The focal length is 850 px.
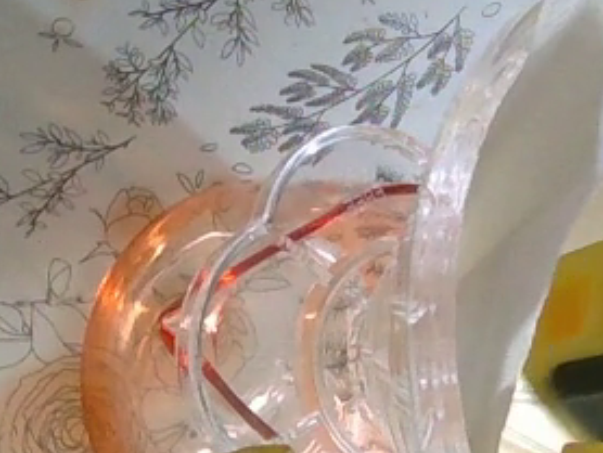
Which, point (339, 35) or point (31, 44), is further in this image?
point (339, 35)

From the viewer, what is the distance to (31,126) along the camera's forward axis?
9.32 inches

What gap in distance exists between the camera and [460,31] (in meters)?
0.311

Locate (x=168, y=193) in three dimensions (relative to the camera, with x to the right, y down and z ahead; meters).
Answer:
(-0.038, -0.010, 0.251)

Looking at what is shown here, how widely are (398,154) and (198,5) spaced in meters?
0.082

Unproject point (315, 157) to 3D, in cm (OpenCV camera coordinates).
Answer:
(0.5, -2.2, 27.2)

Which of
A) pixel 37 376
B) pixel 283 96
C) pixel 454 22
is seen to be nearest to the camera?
pixel 37 376

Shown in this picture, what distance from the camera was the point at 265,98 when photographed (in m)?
0.270

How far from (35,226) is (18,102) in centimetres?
3.4

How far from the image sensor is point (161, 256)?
24.7cm

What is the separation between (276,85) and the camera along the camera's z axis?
0.272m

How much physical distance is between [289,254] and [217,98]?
0.053 m

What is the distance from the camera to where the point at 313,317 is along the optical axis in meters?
0.265

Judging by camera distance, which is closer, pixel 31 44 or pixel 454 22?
pixel 31 44

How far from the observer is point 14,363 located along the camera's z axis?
22.7cm

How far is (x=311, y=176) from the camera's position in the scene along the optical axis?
0.271 meters

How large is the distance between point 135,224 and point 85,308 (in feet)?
0.087

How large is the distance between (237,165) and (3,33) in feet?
0.243

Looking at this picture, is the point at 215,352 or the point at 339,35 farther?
the point at 339,35

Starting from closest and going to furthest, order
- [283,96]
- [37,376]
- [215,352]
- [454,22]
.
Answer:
[37,376] < [215,352] < [283,96] < [454,22]

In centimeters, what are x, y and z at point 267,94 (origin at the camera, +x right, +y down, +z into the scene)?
(-1.0, -4.2, 27.0)

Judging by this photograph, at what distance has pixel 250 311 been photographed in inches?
10.15

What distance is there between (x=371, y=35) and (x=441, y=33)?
3.1cm
